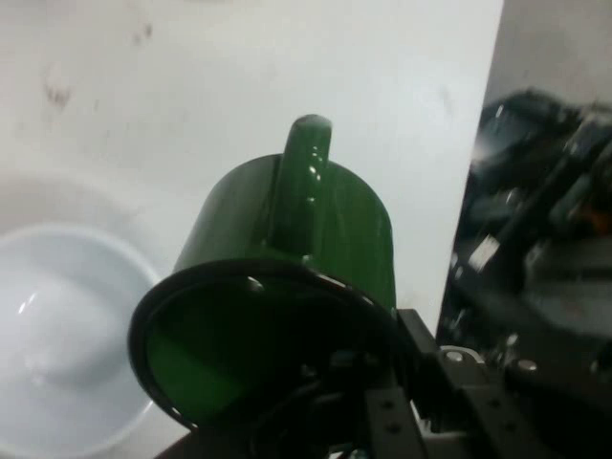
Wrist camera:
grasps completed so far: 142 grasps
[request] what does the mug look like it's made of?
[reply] enamel-coated metal, it seems
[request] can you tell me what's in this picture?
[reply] a gripper is at a green mug with a dark rim above a white surface, with a pale bowl to the left and some blurry dark equipment off to the right.
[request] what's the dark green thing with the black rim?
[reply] it's a mug with a handle, tipped over toward the camera.
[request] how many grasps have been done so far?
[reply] 142 grasps have been completed so far.
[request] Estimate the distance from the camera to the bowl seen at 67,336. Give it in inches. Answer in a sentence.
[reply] The camera is separated from the bowl seen at 67,336 by 16.7 in.
